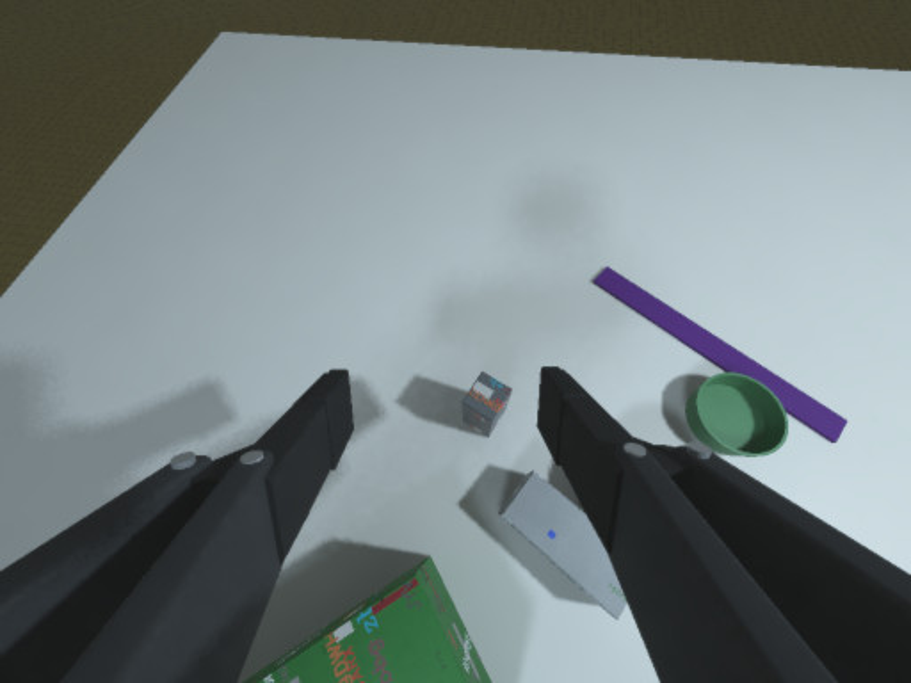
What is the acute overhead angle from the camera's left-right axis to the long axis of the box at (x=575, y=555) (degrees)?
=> roughly 40 deg
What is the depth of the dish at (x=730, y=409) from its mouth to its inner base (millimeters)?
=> roughly 14 mm
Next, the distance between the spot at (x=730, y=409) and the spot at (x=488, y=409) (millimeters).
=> roughly 171 mm
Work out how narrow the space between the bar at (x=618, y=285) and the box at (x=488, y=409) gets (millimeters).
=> roughly 128 mm
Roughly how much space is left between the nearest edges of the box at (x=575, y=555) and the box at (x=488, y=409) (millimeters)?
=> roughly 33 mm
